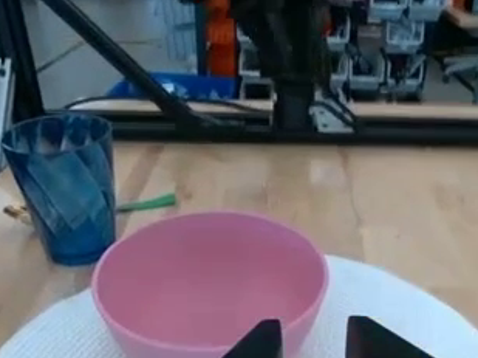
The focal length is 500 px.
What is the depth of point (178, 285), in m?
0.390
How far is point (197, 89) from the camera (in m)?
2.370
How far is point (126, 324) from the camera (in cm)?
34.4
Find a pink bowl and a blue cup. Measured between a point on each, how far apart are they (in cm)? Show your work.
Pink bowl: at (211, 271), depth ≈ 39.4 cm
Blue cup: at (61, 186), depth ≈ 40.8 cm
Gap across the image ≈ 14.2 cm
Depth gap = 40.8 - 39.4 = 1.4 cm
Straight-line distance = √(gap across the image² + depth gap²) = √(14.2² + 1.4²) = 14.3 cm
